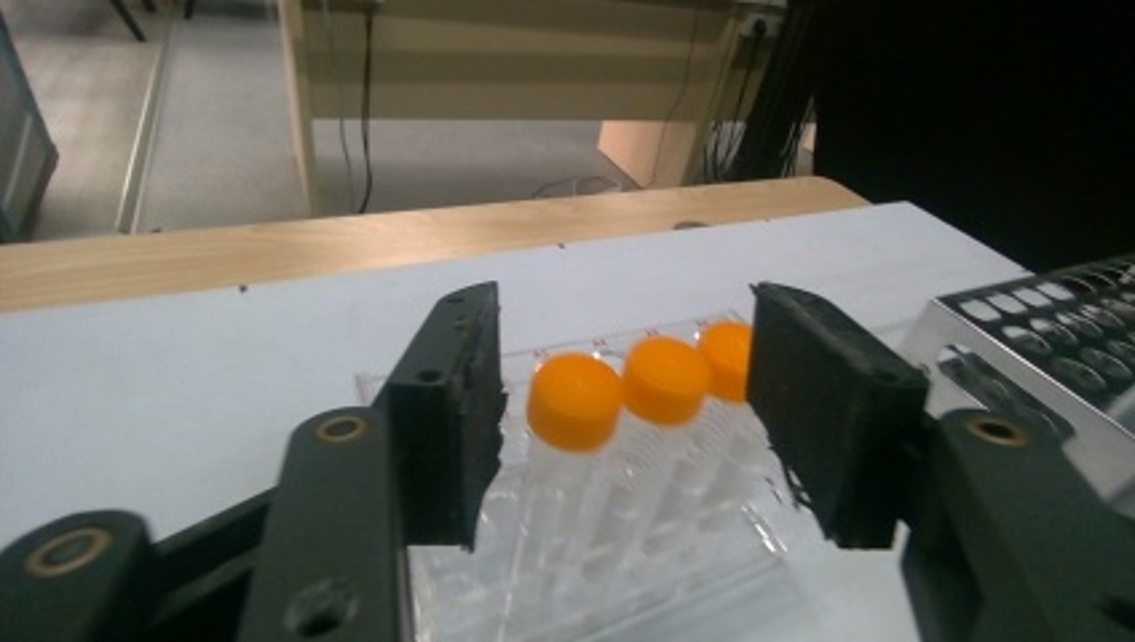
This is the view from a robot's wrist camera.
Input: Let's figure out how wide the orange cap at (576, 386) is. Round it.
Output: approx. 2 cm
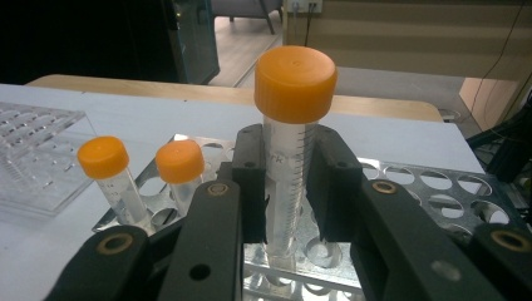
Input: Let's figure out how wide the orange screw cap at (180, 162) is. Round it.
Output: approx. 2 cm
